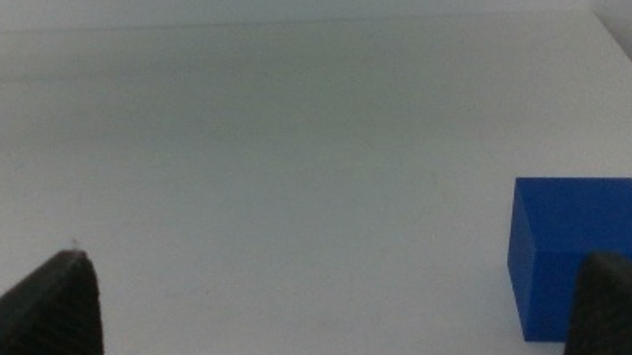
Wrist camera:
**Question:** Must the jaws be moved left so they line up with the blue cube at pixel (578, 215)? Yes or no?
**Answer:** No

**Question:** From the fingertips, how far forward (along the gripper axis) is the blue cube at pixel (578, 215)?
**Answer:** Approximately 19.1 cm.

